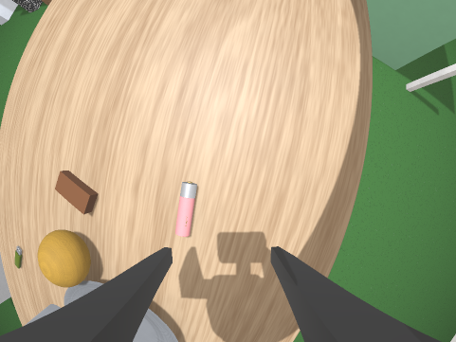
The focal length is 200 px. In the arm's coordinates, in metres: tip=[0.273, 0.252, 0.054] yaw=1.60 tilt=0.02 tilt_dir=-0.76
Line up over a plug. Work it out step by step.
Plug: at (18, 257)
Going straight down, the gripper lands at: (224, 224)
Error right in the picture ≈ -0.351 m
Error up in the picture ≈ -0.077 m
Picture right, in the arm's axes = (cos(yaw), sin(yaw)) = (cos(1.60), sin(1.60)) = (-0.029, 1.000)
Picture up, in the arm's axes = (-sin(yaw), cos(yaw)) = (-1.000, -0.029)
Move = error right × picture right + error up × picture up = -0.351 × (-0.029, 1.000) + (-0.077) × (-1.000, -0.029) = (0.087, -0.349) m
Goal = tip + move = (0.273, 0.252) + (0.087, -0.349) = (0.360, -0.097) m
Length of the move = √(0.087² + (-0.349)²) = 0.360 m
Already lined up (within 0.02 m)? 0.360 ≥ 0.02, so no
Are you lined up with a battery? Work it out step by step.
Battery: at (186, 208)
Going straight down, the gripper lands at: (224, 224)
Error right in the picture ≈ -0.033 m
Error up in the picture ≈ 0.019 m
Picture right, in the arm's axes = (cos(yaw), sin(yaw)) = (cos(1.60), sin(1.60)) = (-0.029, 1.000)
Picture up, in the arm's axes = (-sin(yaw), cos(yaw)) = (-1.000, -0.029)
Move = error right × picture right + error up × picture up = -0.033 × (-0.029, 1.000) + 0.019 × (-1.000, -0.029) = (-0.018, -0.034) m
Goal = tip + move = (0.273, 0.252) + (-0.018, -0.034) = (0.255, 0.218) m
Length of the move = √((-0.018)² + (-0.034)²) = 0.038 m
Lined up (within 0.02 m)? 0.038 ≥ 0.02, so no
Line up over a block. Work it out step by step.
Block: at (76, 191)
Going straight down, the gripper lands at: (224, 224)
Error right in the picture ≈ -0.160 m
Error up in the picture ≈ 0.036 m
Picture right, in the arm's axes = (cos(yaw), sin(yaw)) = (cos(1.60), sin(1.60)) = (-0.029, 1.000)
Picture up, in the arm's axes = (-sin(yaw), cos(yaw)) = (-1.000, -0.029)
Move = error right × picture right + error up × picture up = -0.160 × (-0.029, 1.000) + 0.036 × (-1.000, -0.029) = (-0.031, -0.161) m
Goal = tip + move = (0.273, 0.252) + (-0.031, -0.161) = (0.242, 0.091) m
Length of the move = √((-0.031)² + (-0.161)²) = 0.164 m
Already lined up (within 0.02 m)? 0.164 ≥ 0.02, so no
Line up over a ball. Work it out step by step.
Ball: at (63, 258)
Going straight down, the gripper lands at: (224, 224)
Error right in the picture ≈ -0.158 m
Error up in the picture ≈ -0.026 m
Picture right, in the arm's axes = (cos(yaw), sin(yaw)) = (cos(1.60), sin(1.60)) = (-0.029, 1.000)
Picture up, in the arm's axes = (-sin(yaw), cos(yaw)) = (-1.000, -0.029)
Move = error right × picture right + error up × picture up = -0.158 × (-0.029, 1.000) + (-0.026) × (-1.000, -0.029) = (0.031, -0.157) m
Goal = tip + move = (0.273, 0.252) + (0.031, -0.157) = (0.304, 0.095) m
Length of the move = √(0.031² + (-0.157)²) = 0.160 m
Already lined up (within 0.02 m)? 0.160 ≥ 0.02, so no
